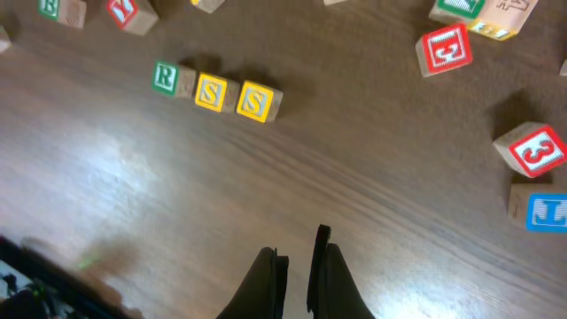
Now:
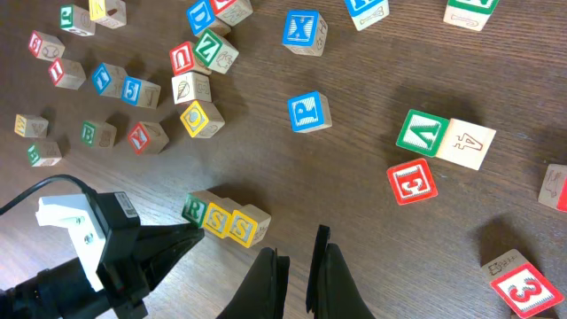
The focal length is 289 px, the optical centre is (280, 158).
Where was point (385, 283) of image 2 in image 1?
[397, 163]
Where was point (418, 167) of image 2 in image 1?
[456, 32]
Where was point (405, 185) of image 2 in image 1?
[439, 52]
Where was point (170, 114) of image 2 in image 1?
out of view
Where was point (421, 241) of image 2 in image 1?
[438, 120]
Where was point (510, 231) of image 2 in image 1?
[526, 106]
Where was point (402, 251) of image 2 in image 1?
[418, 131]
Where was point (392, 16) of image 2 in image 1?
out of view
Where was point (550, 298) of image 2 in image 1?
[560, 156]
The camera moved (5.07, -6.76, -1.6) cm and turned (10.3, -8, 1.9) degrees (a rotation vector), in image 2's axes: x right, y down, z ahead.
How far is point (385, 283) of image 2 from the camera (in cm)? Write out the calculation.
Same point in image 1: (397, 163)
Lens distortion: small
Corrected for the turn = (397, 163) rotated by (-10.3, 8, -1.9) degrees = (451, 213)
Disparity in y = 213 − 283 = -70 px
Pixels from centre = 213 − 158 = 55 px
Depth = (focal length × move down − pixels from centre × move ahead) / disparity = (289 × (-6.76) − 55 × (-1.6)) / (-70) = (-1953.64 − (-88)) / (-70) = -1865.64 / (-70) = 26.7 cm
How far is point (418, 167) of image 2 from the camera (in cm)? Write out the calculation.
Same point in image 1: (456, 32)
Lens distortion: small
Corrected for the turn = (456, 32) rotated by (-10.3, 8, -1.9) degrees = (499, 74)
Disparity in y = 74 − 167 = -93 px
Pixels from centre = 74 − 158 = -84 px
Depth = (focal length × move down − pixels from centre × move ahead) / disparity = (289 × (-6.76) − (-84) × (-1.6)) / (-93) = (-1953.64 − 134.4) / (-93) = -2088.04 / (-93) = 22.5 cm
